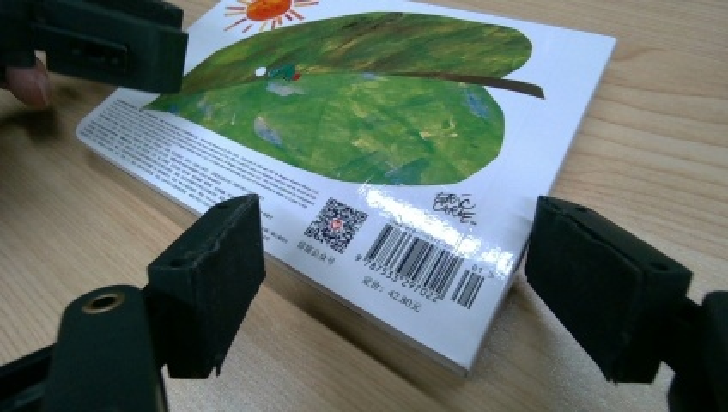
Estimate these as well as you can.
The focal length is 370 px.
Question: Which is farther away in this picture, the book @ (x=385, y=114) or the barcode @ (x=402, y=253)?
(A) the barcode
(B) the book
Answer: B

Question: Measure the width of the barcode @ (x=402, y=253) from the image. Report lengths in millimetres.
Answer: 10 mm

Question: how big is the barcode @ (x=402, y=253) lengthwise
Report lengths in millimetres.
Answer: 22 mm

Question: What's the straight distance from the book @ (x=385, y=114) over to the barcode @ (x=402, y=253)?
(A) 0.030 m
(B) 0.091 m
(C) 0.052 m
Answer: C

